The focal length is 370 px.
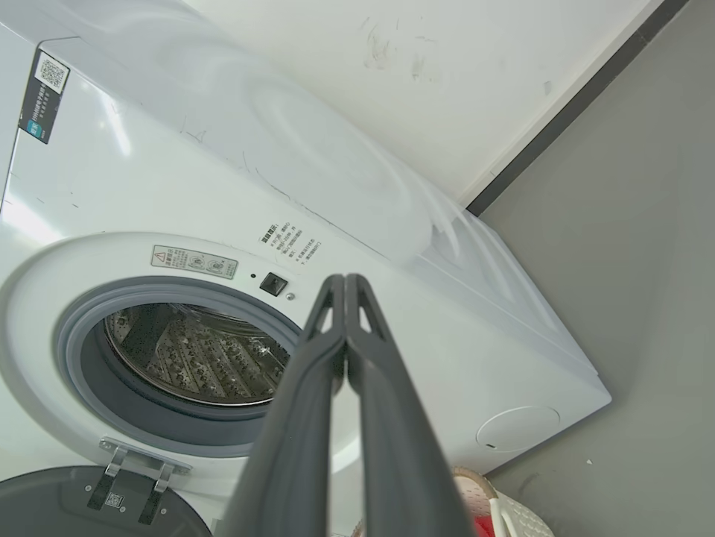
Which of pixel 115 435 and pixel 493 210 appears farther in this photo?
pixel 493 210

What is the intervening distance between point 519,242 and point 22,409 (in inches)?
36.43

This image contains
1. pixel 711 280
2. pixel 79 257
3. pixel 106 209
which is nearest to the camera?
pixel 106 209

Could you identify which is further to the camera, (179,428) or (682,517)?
(179,428)

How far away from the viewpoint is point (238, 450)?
556 millimetres

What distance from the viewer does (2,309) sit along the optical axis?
1.240 feet

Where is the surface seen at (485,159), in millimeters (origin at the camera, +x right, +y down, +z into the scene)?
(317, -271, 924)

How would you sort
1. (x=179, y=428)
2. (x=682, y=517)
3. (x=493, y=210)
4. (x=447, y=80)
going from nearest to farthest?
(x=682, y=517) < (x=179, y=428) < (x=447, y=80) < (x=493, y=210)

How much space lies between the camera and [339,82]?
2.698ft

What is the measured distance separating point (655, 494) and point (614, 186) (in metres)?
0.508

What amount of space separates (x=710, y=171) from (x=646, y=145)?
14.3 centimetres

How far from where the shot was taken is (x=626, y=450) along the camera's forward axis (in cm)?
47.4

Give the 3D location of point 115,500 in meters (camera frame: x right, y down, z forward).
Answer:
(-0.349, 0.335, 0.504)

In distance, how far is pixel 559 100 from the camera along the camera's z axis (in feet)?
2.739

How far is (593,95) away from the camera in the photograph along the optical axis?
2.734 feet

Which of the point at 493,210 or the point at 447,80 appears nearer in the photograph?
the point at 447,80

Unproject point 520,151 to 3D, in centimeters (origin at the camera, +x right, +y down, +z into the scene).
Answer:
(39.6, -28.4, 90.2)

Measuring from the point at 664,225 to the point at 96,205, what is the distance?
2.460ft

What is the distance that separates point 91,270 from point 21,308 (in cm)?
11.4

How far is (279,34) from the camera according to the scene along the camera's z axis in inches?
30.09

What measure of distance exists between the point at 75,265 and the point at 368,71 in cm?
70.4

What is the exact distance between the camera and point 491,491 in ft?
1.440

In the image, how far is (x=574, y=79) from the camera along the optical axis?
0.817 meters
